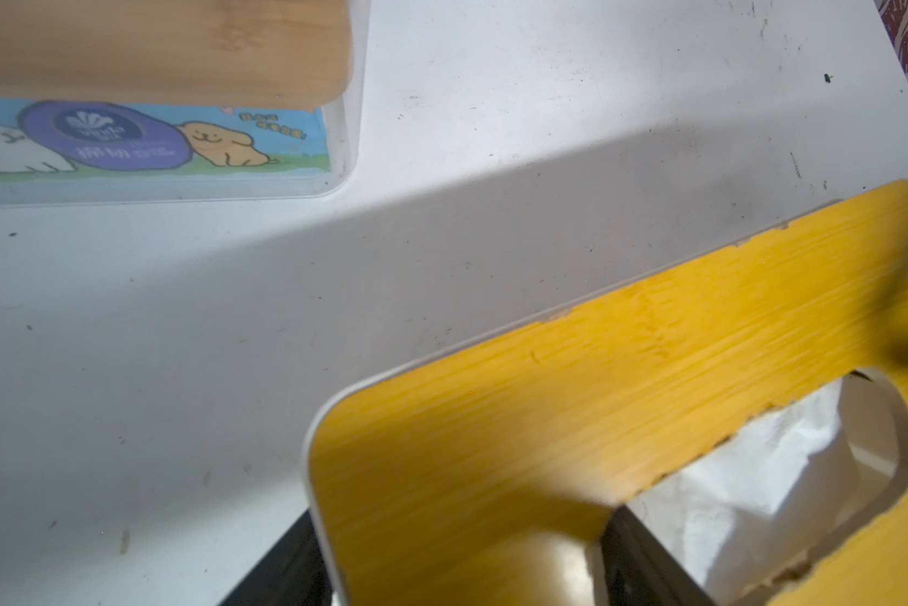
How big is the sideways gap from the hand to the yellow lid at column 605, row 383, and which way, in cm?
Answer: 3.2 to the right
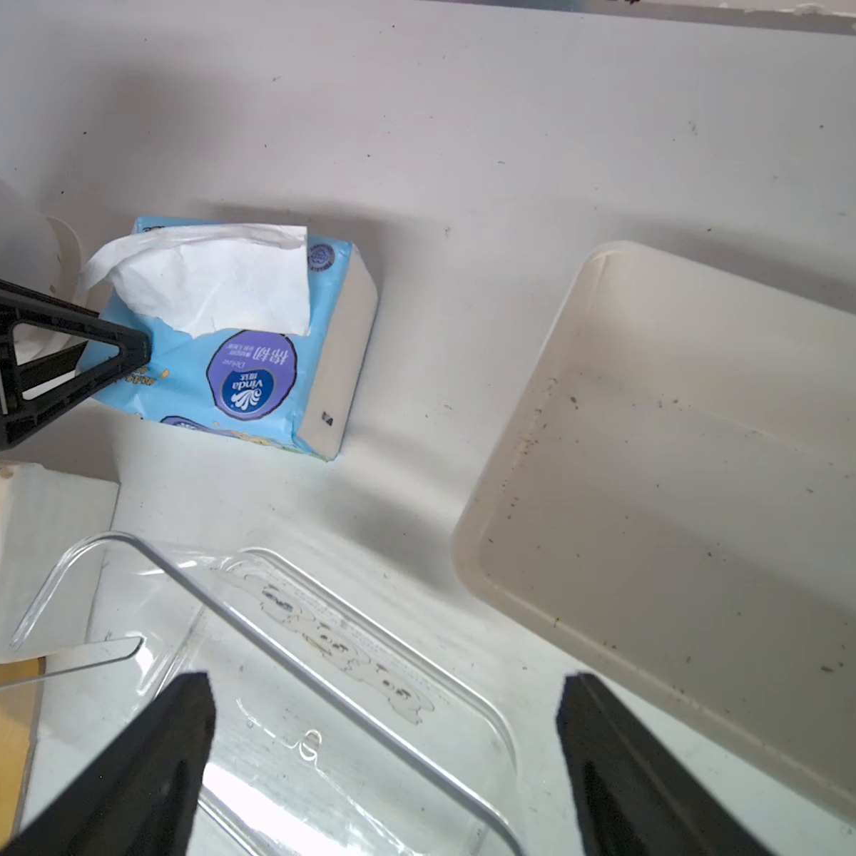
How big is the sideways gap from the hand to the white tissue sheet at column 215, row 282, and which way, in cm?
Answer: 8.2 to the left
